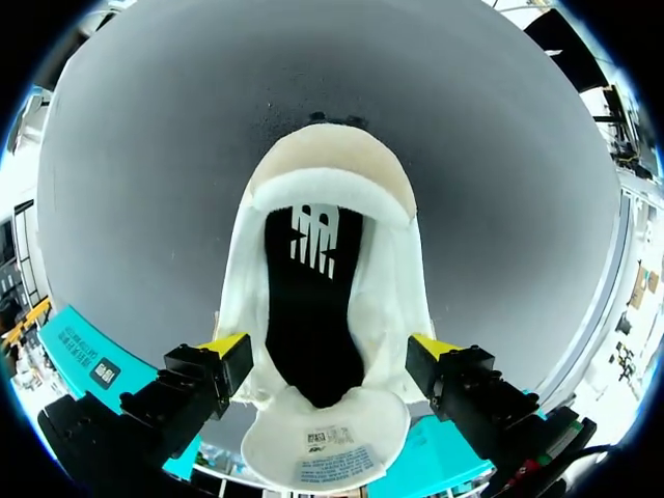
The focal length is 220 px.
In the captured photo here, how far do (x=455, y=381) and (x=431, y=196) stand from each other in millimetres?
148

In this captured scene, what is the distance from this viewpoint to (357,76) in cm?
13.3

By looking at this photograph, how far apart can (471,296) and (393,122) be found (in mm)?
188

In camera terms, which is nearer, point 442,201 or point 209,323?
point 442,201

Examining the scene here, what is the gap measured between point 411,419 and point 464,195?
1.155ft

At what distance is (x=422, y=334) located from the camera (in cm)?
10.1

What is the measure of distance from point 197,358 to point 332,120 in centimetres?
17.1

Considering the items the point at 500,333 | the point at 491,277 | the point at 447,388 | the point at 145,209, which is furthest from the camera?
the point at 500,333

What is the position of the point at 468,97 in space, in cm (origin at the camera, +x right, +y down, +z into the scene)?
(12.9, -14.7, 13.4)

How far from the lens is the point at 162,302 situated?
0.20 m

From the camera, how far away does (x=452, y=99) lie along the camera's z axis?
0.448 ft

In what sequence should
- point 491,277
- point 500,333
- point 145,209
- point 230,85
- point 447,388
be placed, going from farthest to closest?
point 500,333 > point 491,277 > point 145,209 > point 230,85 > point 447,388

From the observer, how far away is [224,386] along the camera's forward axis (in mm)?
69

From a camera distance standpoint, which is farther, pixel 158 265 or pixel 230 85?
pixel 158 265

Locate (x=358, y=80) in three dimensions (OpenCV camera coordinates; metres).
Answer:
(0.022, -0.140, 0.134)

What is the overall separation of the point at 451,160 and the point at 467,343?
0.708 feet

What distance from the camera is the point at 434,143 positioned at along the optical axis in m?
0.15

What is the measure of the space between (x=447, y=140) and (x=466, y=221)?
0.07m

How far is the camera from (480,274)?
19.0 centimetres

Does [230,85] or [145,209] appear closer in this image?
[230,85]

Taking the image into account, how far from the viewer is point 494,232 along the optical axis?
0.18m

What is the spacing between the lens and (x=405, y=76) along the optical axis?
0.13 metres

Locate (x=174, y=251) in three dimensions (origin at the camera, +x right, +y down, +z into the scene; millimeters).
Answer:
(-153, -3, 176)
